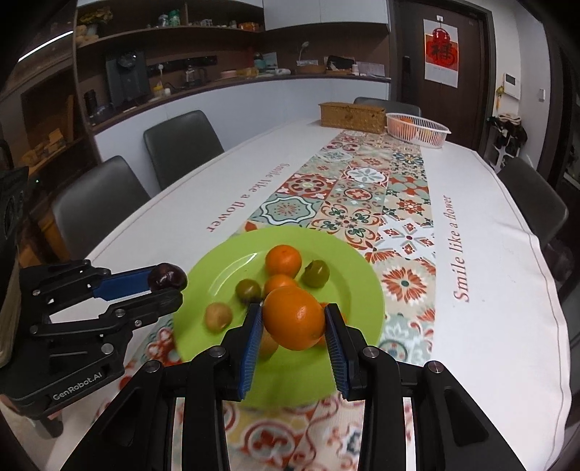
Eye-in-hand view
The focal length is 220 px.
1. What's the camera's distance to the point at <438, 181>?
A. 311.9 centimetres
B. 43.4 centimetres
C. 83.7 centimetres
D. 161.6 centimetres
B.
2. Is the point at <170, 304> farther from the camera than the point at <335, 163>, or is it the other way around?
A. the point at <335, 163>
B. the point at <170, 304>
A.
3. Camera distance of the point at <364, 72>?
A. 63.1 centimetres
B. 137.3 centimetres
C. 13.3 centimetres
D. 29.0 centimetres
B.
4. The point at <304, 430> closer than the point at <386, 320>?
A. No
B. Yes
B.
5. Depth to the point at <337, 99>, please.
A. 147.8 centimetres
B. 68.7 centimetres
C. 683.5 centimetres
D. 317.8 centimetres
A.
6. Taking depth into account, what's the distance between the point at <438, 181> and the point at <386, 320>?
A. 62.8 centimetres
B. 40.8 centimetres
B.
